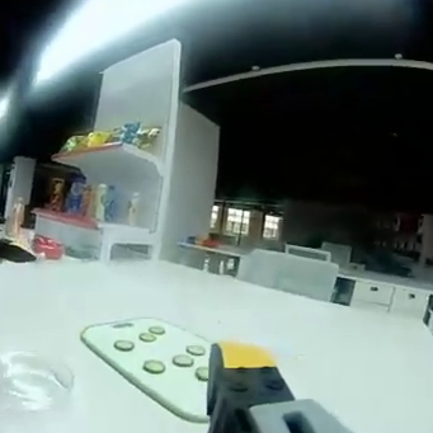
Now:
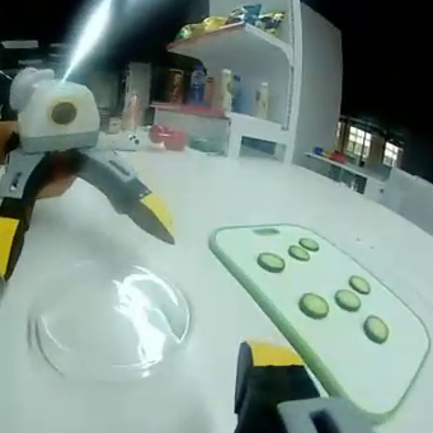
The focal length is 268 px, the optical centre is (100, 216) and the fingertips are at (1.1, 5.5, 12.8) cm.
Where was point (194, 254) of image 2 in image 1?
[68, 344]
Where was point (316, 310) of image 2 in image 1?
[155, 369]
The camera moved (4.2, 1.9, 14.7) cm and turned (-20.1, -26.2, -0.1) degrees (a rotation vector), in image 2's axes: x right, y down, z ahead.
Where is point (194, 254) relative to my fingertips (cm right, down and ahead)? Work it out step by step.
In image 1: (68, 344)
Lens distortion: too large to triangulate
Depth ~ 26.2 cm
Right of the camera ~ 9.7 cm
Down from the camera ~ 3.9 cm
From the fingertips = (right, down, depth) - fingertips = (9.7, 3.9, 26.2) - (1.1, 5.5, 12.8) = (8.6, -1.6, 13.4) cm
Would the fingertips close on that exact spot? no
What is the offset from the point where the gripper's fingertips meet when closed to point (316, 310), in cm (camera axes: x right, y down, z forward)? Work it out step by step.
In image 1: (155, 369)
Lens distortion: too large to triangulate
Depth ~ 15.8 cm
Right of the camera ~ 18.0 cm
Down from the camera ~ 7.8 cm
From the fingertips = (right, down, depth) - fingertips = (18.0, 7.8, 15.8) - (1.1, 5.5, 12.8) = (16.9, 2.3, 3.0) cm
Would the fingertips close on that exact spot? no
